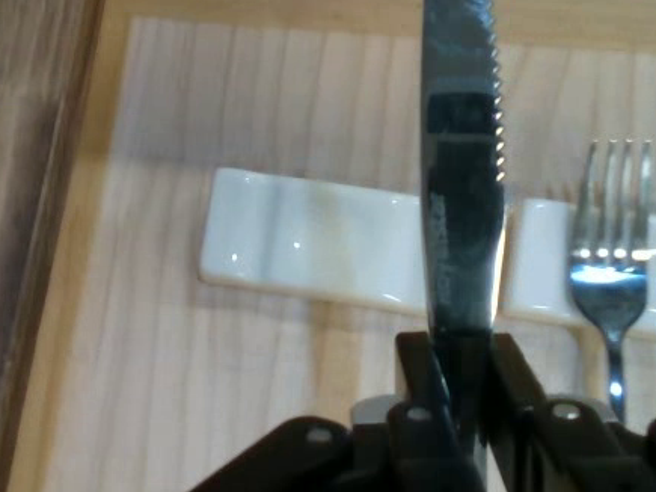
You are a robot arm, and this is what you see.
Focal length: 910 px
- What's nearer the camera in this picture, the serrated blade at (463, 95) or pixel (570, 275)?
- The nearer one is the serrated blade at (463, 95).
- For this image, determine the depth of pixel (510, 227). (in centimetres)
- About 35.7 cm.
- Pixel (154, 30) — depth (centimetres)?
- 39.8 cm.
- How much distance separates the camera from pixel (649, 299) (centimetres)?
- Maybe 33.5 cm.
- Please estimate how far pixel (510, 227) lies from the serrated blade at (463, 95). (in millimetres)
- About 205 mm apart.
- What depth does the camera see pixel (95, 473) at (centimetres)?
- Roughly 35.4 cm.
